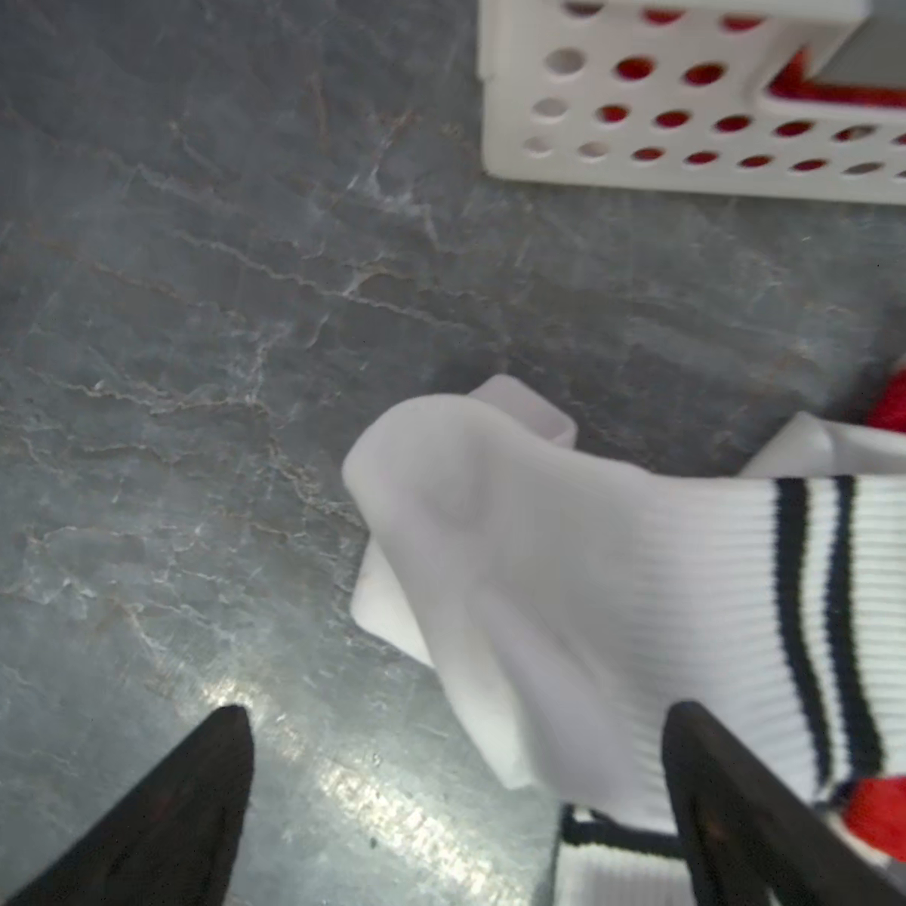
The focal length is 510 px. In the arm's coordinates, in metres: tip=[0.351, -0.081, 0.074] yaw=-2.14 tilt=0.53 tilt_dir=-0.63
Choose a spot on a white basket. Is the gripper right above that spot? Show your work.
White basket: at (547, 134)
Where the gripper would land: (441, 677)
Gap right in the image ≈ 0.028 m
Gap up in the image ≈ 0.128 m
Image right, in the arm's axes = (cos(yaw), sin(yaw)) = (cos(-2.14), sin(-2.14)) = (-0.539, -0.842)
Image up, in the arm's axes = (-sin(yaw), cos(yaw)) = (0.842, -0.539)
Move = gap right × image right + gap up × image up = 0.028 × (-0.539, -0.842) + 0.128 × (0.842, -0.539) = (0.093, -0.093) m
Goal = tip + move = (0.351, -0.081) + (0.093, -0.093) = (0.444, -0.174) m
Distance to move = √(0.093² + (-0.093)²) = 0.132 m
Lined up (within 0.02 m)? 0.132 ≥ 0.02, so no
